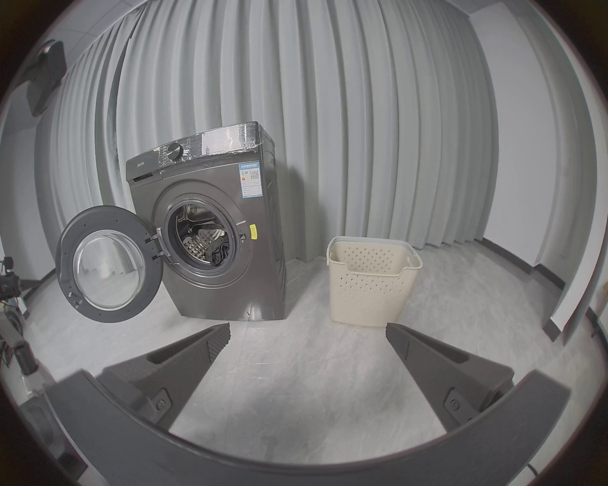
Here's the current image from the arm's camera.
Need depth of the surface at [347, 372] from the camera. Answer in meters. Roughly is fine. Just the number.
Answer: 0.52
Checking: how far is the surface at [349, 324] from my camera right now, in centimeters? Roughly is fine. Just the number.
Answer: 73
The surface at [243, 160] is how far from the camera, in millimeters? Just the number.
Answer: 463
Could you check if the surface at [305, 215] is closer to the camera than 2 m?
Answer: yes
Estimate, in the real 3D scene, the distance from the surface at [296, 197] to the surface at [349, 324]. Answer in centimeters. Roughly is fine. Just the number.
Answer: 83
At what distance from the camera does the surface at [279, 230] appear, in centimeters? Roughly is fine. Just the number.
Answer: 80
